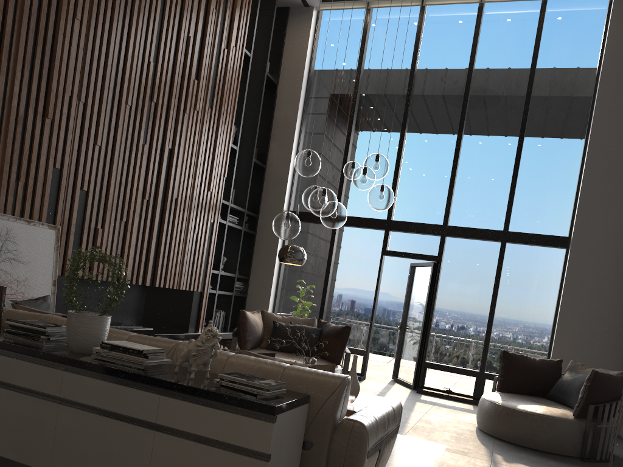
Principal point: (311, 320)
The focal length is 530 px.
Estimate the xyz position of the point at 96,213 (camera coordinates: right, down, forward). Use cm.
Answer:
(-214, -106, 529)

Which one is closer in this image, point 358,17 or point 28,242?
point 28,242

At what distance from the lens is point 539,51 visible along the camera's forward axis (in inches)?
298

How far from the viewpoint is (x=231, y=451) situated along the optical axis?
2286mm

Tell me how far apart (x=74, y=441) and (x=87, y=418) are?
0.45 feet

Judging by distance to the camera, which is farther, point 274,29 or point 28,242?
point 274,29

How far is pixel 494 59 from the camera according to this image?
7.78 meters

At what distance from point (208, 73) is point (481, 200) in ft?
13.7

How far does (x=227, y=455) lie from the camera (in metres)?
2.29

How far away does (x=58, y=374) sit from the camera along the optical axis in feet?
8.61

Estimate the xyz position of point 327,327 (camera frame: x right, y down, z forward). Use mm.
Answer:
(200, 94, 6867)

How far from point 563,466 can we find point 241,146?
6370mm

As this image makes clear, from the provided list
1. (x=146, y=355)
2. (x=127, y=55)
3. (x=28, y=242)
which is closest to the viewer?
(x=146, y=355)

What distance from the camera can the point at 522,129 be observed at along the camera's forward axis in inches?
297

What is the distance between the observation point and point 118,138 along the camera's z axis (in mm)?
5367

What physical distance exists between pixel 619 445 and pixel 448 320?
2754mm

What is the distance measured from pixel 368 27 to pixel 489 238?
3.89 metres

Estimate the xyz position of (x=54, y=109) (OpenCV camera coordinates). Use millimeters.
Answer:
(-2240, -1834, 4640)

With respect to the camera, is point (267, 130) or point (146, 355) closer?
point (146, 355)

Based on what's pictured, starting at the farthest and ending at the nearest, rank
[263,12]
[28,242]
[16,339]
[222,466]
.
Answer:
[263,12] → [28,242] → [16,339] → [222,466]

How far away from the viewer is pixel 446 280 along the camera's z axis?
7.98 metres

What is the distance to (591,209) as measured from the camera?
7.07 m

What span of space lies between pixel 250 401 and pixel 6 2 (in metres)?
3.95
